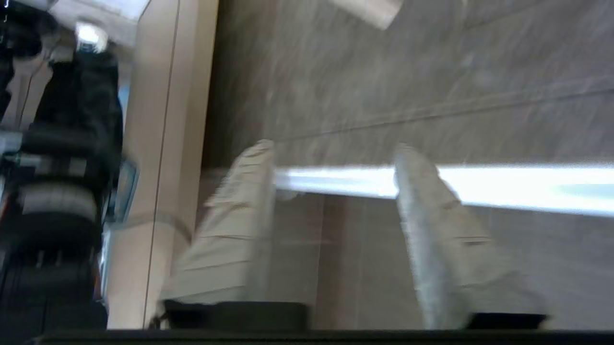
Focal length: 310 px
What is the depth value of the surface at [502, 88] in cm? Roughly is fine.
27

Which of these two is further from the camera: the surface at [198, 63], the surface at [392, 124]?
surface at [198, 63]

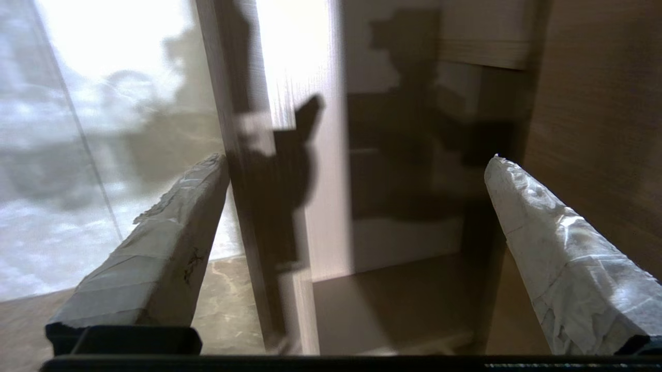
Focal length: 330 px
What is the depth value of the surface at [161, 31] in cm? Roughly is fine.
44

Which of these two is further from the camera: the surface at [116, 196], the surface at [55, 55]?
surface at [116, 196]

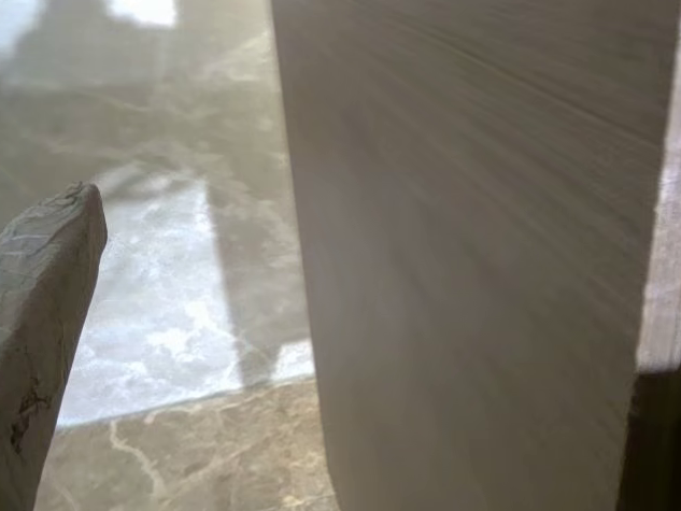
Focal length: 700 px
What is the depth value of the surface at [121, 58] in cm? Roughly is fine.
42

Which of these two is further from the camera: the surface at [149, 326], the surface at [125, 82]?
surface at [149, 326]

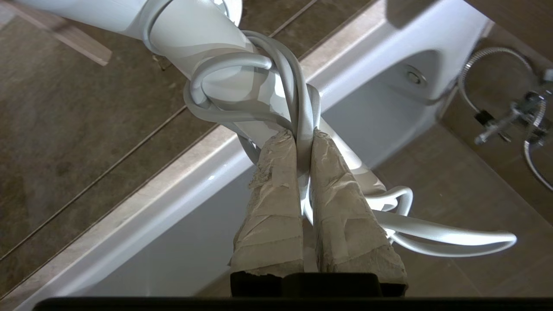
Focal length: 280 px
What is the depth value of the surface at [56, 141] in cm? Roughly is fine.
46

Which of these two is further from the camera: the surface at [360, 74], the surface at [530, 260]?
surface at [530, 260]

